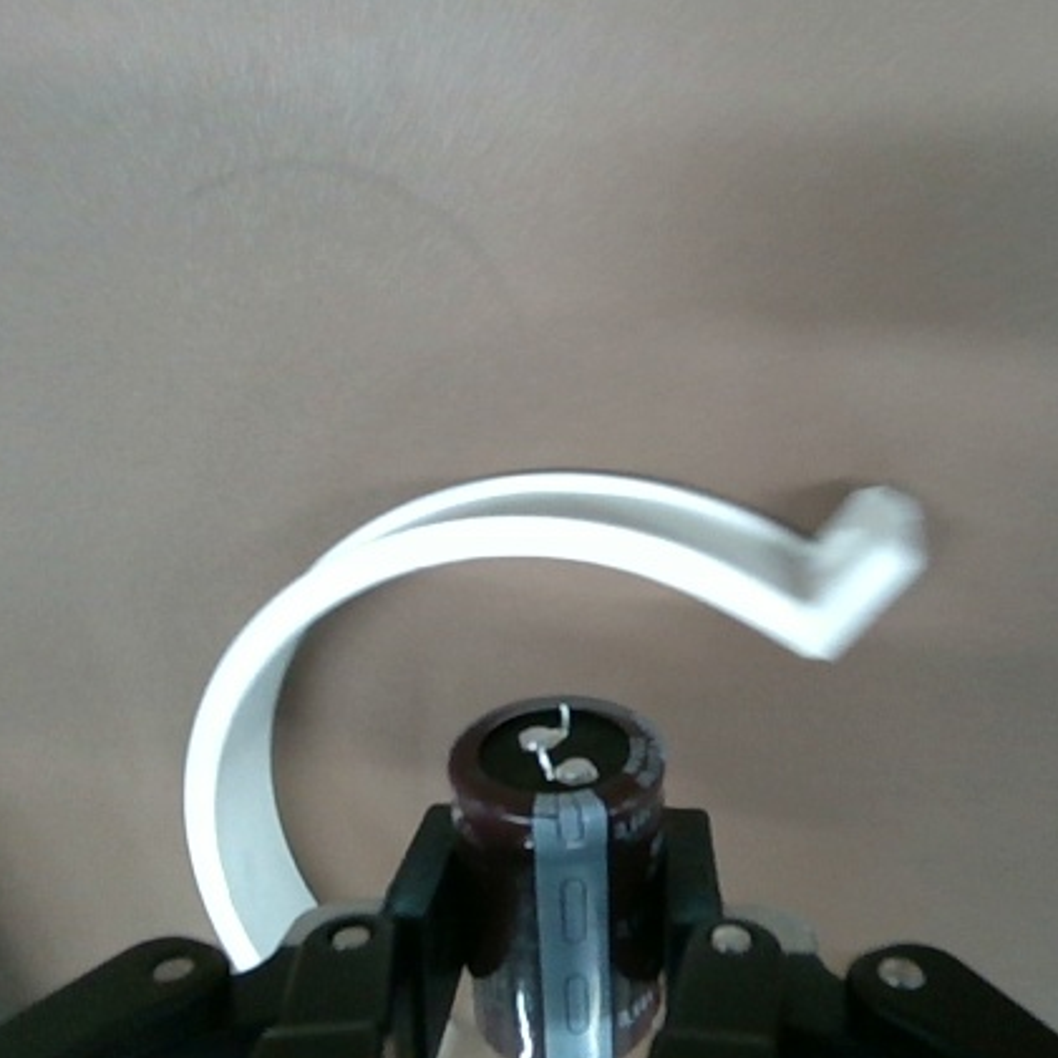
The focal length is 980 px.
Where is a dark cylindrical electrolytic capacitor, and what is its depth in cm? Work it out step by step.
Location: (557, 774)
Opposite edges: (472, 887), (658, 887)
Span in pixels = 658 − 472 = 186 px
Real span ≈ 2.5 cm
Distance = focal length × real span ÷ span in pixels = 980 × 2.5 ÷ 186 = 13.2 cm
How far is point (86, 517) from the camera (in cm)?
20.7
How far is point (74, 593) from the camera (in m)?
0.214
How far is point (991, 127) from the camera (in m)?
0.157
